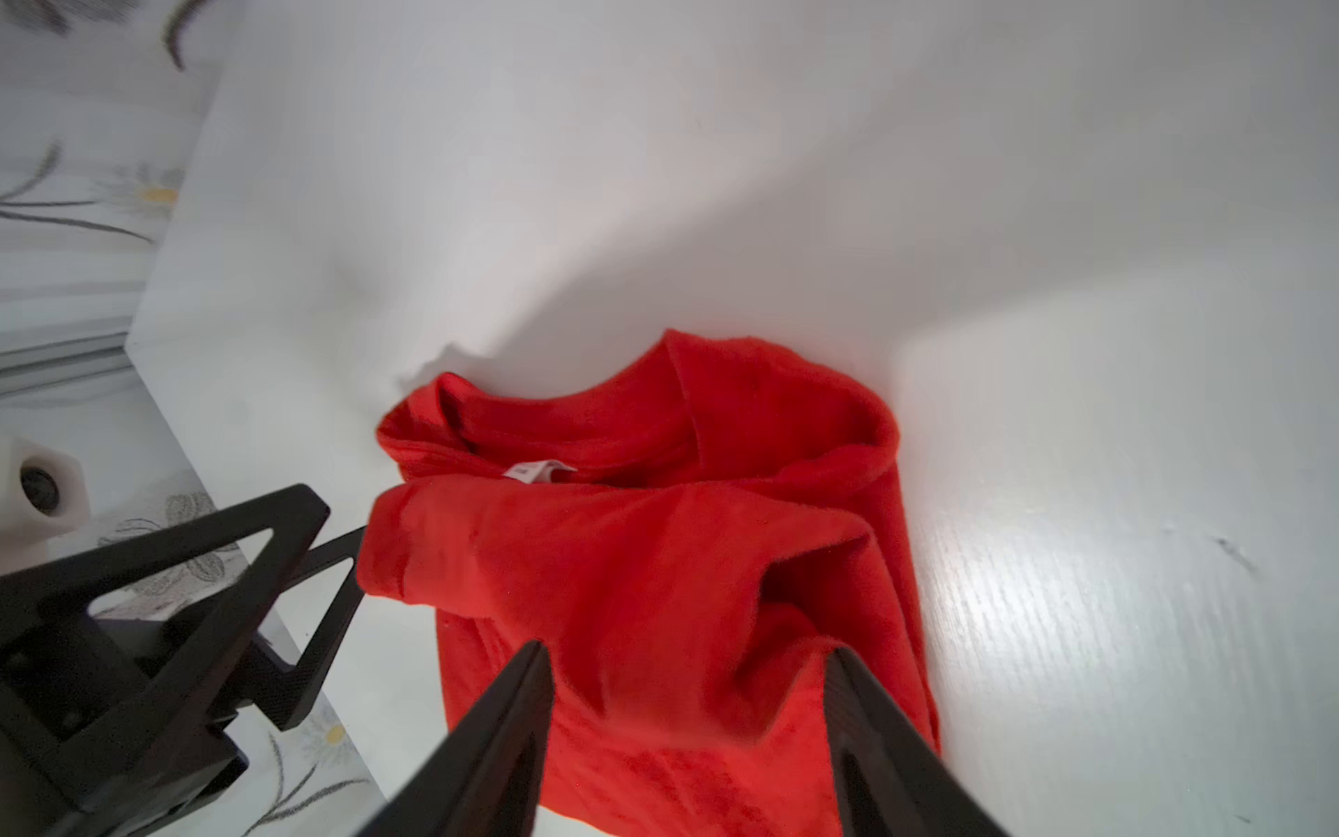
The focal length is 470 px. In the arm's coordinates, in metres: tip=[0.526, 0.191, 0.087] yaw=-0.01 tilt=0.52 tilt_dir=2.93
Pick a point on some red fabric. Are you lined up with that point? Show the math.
Red fabric: pixel (722, 457)
Spot straight below the gripper: (785, 503)
Offset right in the picture ≈ -0.017 m
Offset up in the picture ≈ 0.016 m
Picture right, in the arm's axes = (cos(yaw), sin(yaw)) = (cos(-0.01), sin(-0.01)) = (1.000, -0.010)
Picture up, in the arm's axes = (-sin(yaw), cos(yaw)) = (0.010, 1.000)
Move = offset right × picture right + offset up × picture up = -0.017 × (1.000, -0.010) + 0.016 × (0.010, 1.000) = (-0.017, 0.016) m
Goal = tip + move = (0.526, 0.191) + (-0.017, 0.016) = (0.509, 0.207) m
Length of the move = √((-0.017)² + 0.016²) = 0.023 m
Lined up (within 0.02 m)? 0.023 ≥ 0.02, so no
